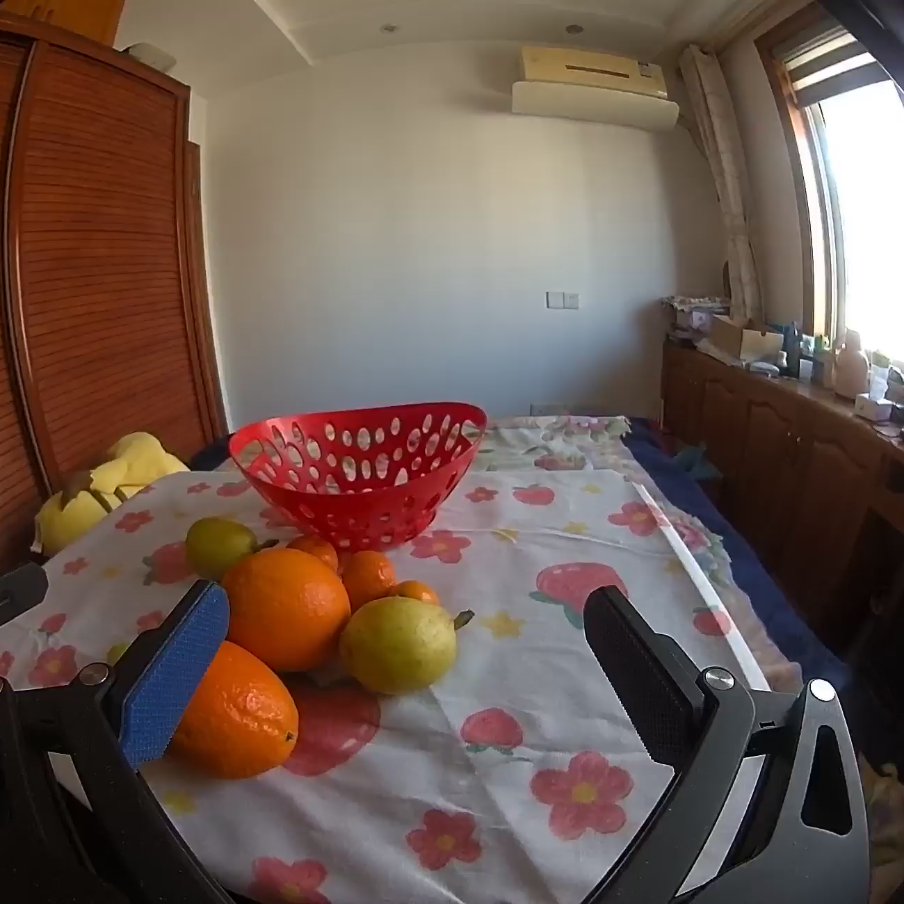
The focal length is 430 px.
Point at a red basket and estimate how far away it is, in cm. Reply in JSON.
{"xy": [323, 481], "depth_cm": 49.2}
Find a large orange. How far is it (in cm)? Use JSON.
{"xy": [288, 603], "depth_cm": 22.5}
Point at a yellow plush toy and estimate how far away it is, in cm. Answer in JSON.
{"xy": [138, 462], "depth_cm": 75.3}
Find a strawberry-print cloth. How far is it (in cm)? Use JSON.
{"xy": [501, 783], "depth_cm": 17.3}
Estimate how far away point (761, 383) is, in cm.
114.7
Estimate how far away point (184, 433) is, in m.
1.290
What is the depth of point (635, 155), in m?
1.578
